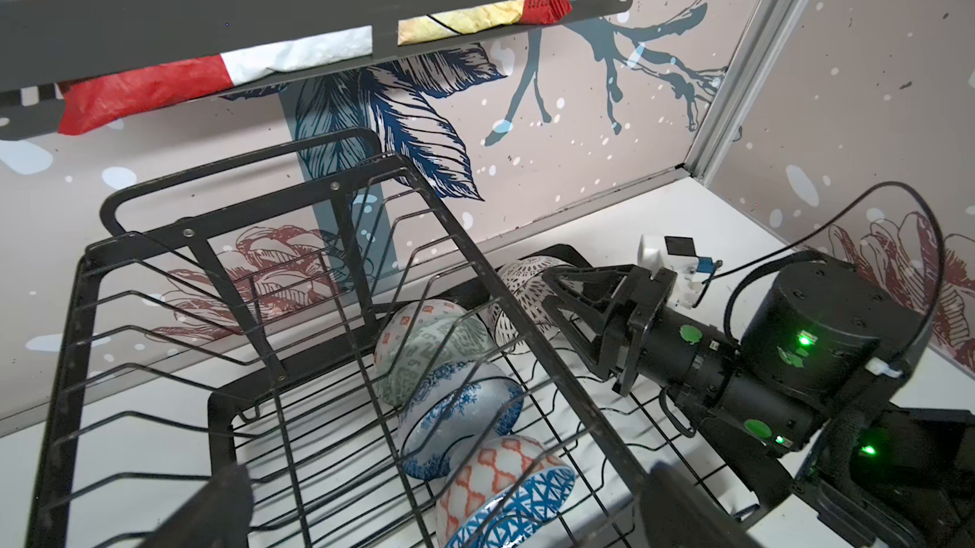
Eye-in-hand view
Question: In this image, is the bowl seen at (462, 400) less than 0.4 meters from the tips of the fingers? (yes/no)
Answer: yes

Question: remaining fingertip advance to the dish rack seen at (261, 397), in metres? Just the number.
Answer: 0.239

Question: The dish rack seen at (261, 397), left or right of the fingertips, and how much, in metres?
Answer: left by 0.179

